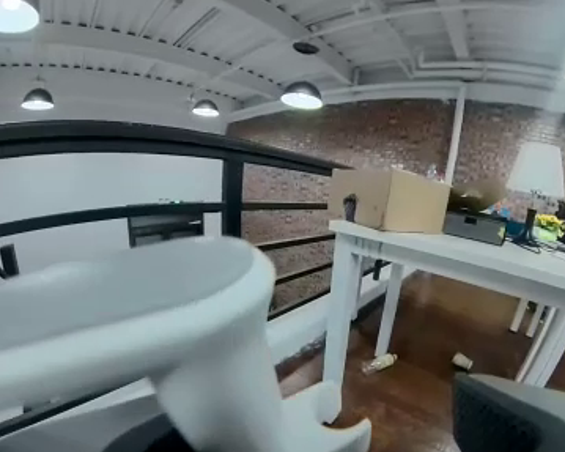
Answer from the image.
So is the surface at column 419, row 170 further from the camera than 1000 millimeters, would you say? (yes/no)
Yes.
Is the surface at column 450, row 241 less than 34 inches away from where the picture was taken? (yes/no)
Yes.
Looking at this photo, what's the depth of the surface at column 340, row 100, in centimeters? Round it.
Along the camera's viewing axis, the surface at column 340, row 100 is 396 centimeters out.
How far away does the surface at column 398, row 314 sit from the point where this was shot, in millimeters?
Relative to the camera, the surface at column 398, row 314 sits at a depth of 1544 millimeters.
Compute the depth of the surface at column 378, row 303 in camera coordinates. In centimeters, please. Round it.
From the viewpoint of this photo, the surface at column 378, row 303 is 174 centimeters away.
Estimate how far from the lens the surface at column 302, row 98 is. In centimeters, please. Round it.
Seen from the camera, the surface at column 302, row 98 lies at a depth of 287 centimeters.
